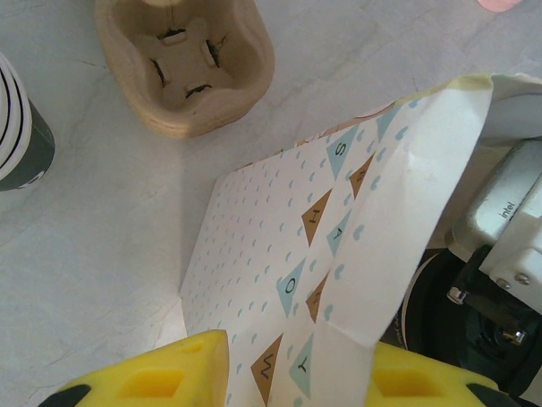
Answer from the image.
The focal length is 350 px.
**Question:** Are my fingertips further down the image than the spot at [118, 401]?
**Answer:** No.

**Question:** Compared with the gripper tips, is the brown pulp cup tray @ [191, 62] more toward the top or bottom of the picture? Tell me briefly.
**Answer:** The brown pulp cup tray @ [191, 62] is closer to the top edge than the gripper tips.

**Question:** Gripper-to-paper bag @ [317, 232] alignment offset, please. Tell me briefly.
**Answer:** 1.2 cm right and 2.3 cm up, then it's aligned.

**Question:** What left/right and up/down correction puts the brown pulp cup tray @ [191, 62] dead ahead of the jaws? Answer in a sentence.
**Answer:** You'd go 6.4 cm left and 6.1 cm up.

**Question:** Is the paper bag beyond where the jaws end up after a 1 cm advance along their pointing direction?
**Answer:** Yes

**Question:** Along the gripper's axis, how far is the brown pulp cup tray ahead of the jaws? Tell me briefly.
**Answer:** Approx. 22.5 cm.

